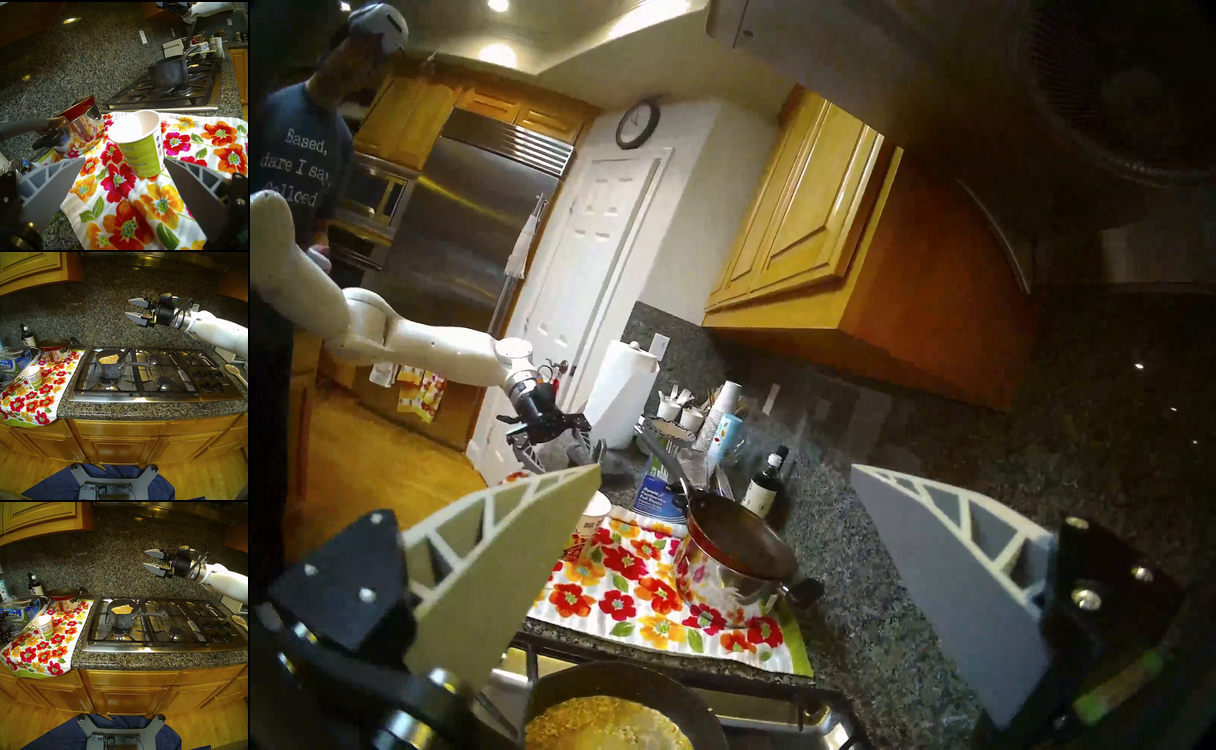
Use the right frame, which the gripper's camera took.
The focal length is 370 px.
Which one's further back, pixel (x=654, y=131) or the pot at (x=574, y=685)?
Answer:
Pixel (x=654, y=131) is farther.
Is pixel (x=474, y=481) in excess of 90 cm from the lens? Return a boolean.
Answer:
true
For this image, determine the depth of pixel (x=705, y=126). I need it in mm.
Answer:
About 1618 mm.
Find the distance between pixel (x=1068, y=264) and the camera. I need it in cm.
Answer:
It's about 36.8 cm away.
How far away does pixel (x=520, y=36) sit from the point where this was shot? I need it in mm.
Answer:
Roughly 1720 mm.
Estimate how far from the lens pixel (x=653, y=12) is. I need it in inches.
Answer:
Around 51.2 in.
